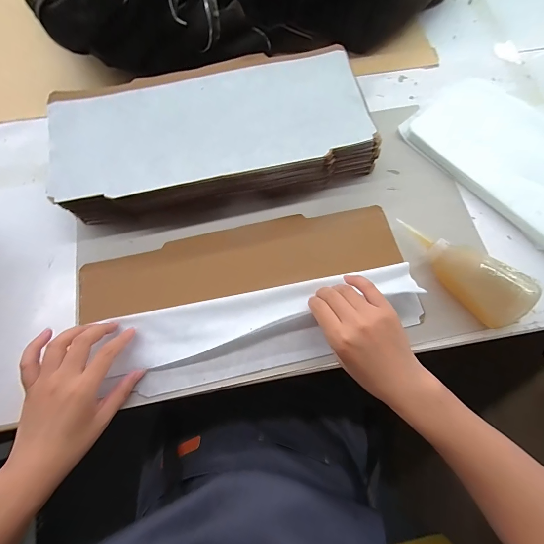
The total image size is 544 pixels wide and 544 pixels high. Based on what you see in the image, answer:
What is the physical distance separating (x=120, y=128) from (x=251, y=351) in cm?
34.2

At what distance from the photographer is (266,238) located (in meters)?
0.407

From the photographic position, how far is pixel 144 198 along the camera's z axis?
1.207 feet

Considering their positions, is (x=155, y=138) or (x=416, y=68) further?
(x=416, y=68)

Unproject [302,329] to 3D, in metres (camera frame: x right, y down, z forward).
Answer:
(0.038, 0.072, 0.357)

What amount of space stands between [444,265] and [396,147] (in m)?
0.201

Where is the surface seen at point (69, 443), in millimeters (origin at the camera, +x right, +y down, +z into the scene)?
(-188, 159, 267)

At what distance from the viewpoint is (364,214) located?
16.22 inches

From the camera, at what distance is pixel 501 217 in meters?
0.403

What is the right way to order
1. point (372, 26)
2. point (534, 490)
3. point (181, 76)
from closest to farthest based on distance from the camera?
point (534, 490) → point (181, 76) → point (372, 26)

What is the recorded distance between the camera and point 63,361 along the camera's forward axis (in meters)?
0.291

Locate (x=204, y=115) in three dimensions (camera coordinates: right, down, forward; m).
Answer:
(-0.092, -0.212, 0.390)

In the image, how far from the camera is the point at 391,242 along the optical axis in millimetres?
396

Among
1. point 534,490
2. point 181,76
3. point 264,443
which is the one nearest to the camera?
point 534,490

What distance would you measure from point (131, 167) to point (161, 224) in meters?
0.087

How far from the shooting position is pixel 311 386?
47.1 centimetres

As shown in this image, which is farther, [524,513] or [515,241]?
[515,241]

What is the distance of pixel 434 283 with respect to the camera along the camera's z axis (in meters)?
0.361

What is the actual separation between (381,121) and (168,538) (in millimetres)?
577

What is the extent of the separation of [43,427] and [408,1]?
2.456ft

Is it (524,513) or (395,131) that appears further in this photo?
(395,131)

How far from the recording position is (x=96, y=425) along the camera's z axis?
287 mm

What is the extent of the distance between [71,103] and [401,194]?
1.579 feet
